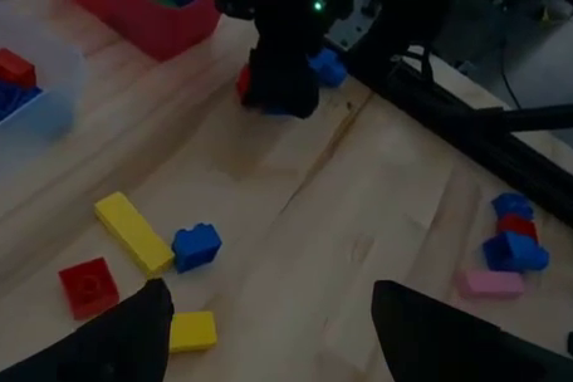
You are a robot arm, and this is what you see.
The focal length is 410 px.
If I flick the small red block located at (88, 282) sideways toward whichever left-or-right border of the image is farthest, does it go right or left?
A) right
B) left
A
Does the right side of the frame lie nearer to the small red block located at (88, 282) than the left side does?
A) yes
B) no
B
If we cropped this photo down to only its right half, would the blue block located at (196, 243) still be in it?
A) no
B) yes
A
